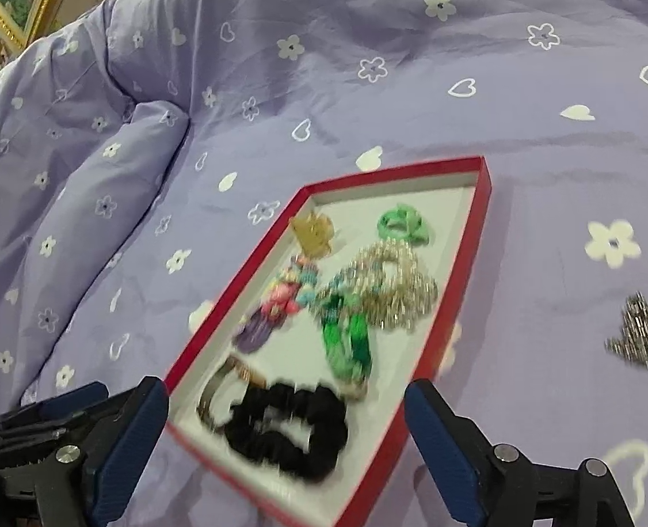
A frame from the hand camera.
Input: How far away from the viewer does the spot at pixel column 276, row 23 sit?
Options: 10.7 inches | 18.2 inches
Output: 18.2 inches
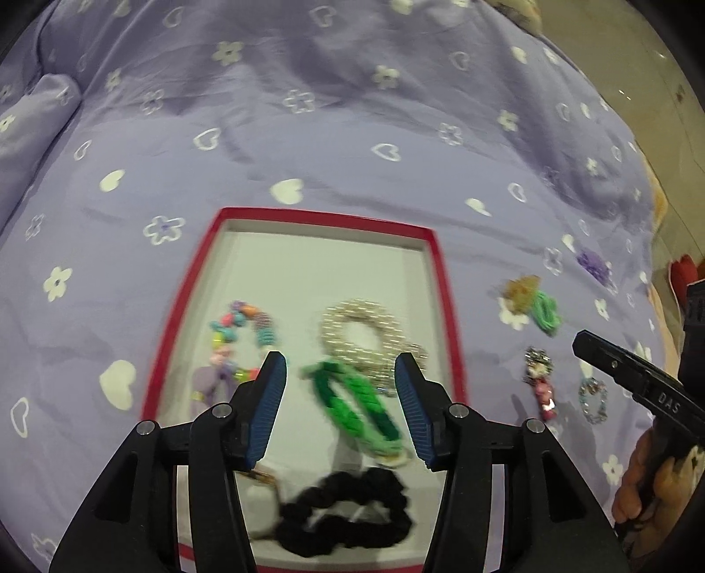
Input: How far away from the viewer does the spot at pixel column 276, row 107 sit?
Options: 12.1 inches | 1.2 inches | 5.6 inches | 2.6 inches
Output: 12.1 inches
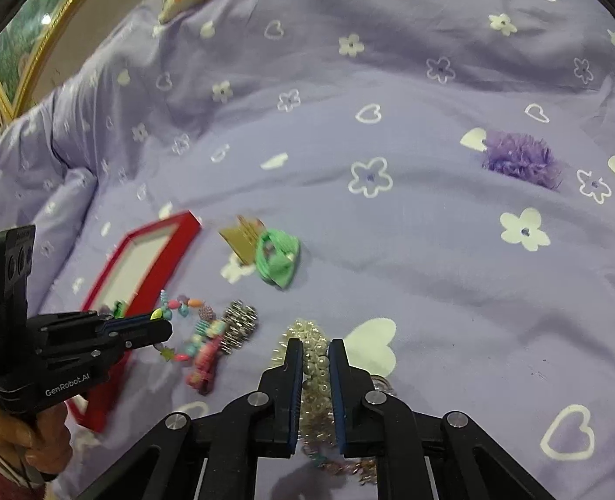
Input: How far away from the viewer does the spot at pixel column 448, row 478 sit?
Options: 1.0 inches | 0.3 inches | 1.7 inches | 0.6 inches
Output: 1.7 inches
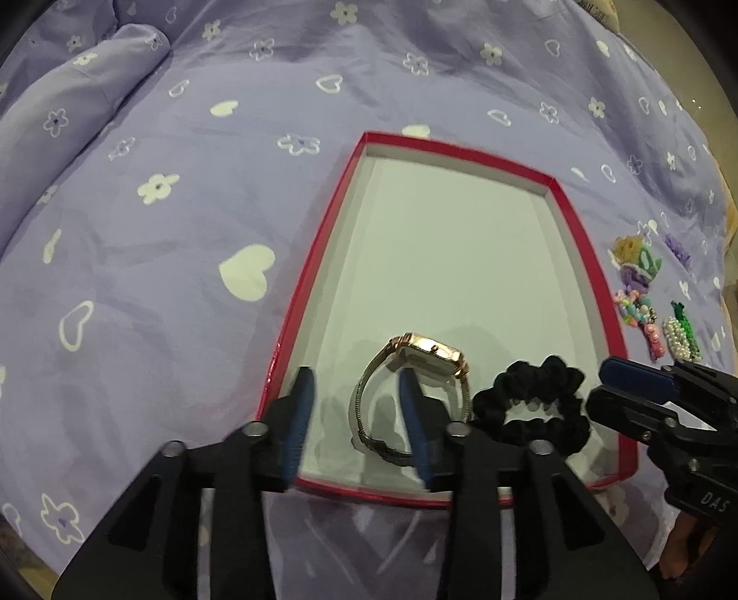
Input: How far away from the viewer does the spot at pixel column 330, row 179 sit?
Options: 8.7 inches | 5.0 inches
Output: 8.7 inches
